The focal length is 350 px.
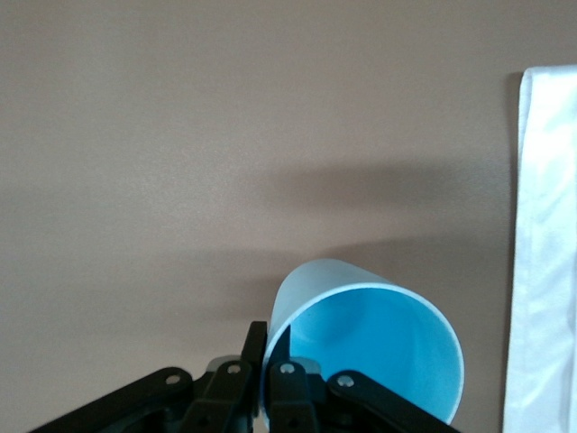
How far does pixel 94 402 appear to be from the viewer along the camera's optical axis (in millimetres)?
99

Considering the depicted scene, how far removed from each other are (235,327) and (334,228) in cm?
10.1

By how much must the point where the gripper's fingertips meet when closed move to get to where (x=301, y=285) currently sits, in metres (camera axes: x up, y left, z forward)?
(0.031, -0.015, 0.004)

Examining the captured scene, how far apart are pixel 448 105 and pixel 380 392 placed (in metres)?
0.199

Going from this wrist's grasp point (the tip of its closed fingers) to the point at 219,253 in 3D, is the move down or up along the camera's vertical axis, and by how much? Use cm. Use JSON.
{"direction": "up", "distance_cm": 3.9}

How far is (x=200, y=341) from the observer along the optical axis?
0.841ft

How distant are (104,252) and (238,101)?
0.146 meters

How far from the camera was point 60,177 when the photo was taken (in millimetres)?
249

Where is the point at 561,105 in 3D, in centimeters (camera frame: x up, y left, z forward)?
(7.6, -17.7, 22.8)

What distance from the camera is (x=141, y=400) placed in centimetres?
9.9

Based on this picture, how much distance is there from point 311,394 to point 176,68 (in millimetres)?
223

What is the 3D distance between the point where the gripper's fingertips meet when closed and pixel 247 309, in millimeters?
91

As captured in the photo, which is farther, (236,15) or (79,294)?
(79,294)

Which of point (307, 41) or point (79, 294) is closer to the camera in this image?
point (307, 41)

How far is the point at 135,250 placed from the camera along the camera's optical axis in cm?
25.2

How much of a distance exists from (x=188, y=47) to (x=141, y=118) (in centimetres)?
5.9

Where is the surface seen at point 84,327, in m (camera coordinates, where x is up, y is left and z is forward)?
(-0.080, 0.155, 0.259)

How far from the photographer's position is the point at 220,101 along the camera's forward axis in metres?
0.240

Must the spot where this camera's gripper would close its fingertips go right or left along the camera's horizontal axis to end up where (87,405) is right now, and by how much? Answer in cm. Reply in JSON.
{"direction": "left", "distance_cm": 4.7}

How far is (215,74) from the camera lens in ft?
0.783

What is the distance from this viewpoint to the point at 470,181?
238 mm

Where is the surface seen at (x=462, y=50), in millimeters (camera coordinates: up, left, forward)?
(113, -114, 230)

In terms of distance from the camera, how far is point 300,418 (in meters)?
0.087

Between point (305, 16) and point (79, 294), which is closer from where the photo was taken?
point (305, 16)

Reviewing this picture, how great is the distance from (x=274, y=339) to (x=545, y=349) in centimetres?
22.5
